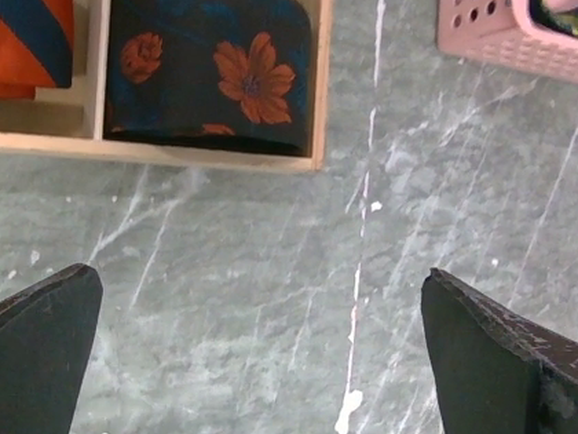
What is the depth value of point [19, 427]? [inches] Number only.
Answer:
4.2
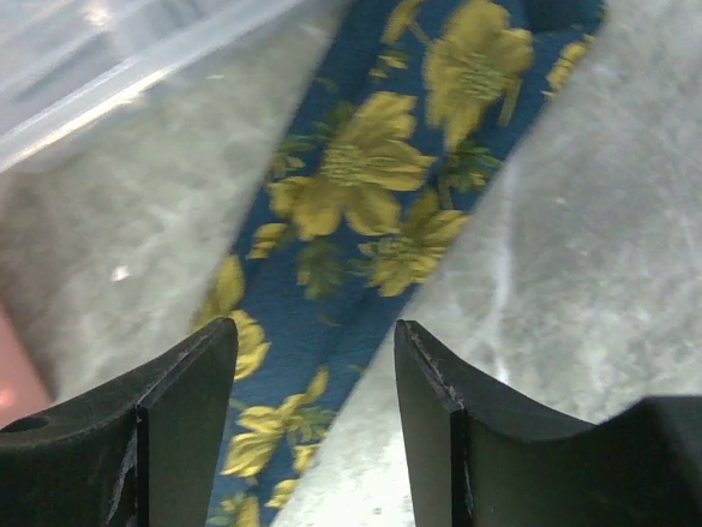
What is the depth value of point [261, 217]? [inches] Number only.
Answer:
6.6
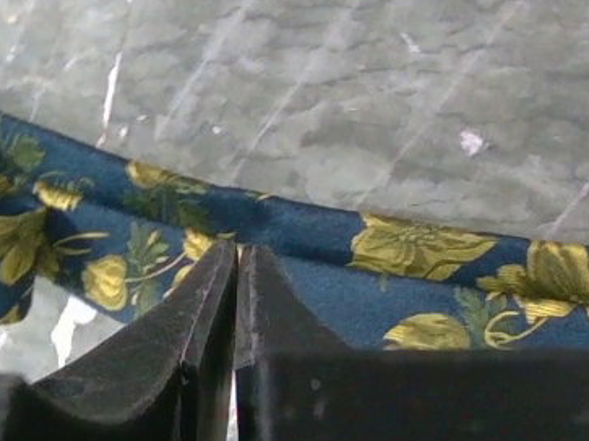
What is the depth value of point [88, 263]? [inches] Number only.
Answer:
8.9
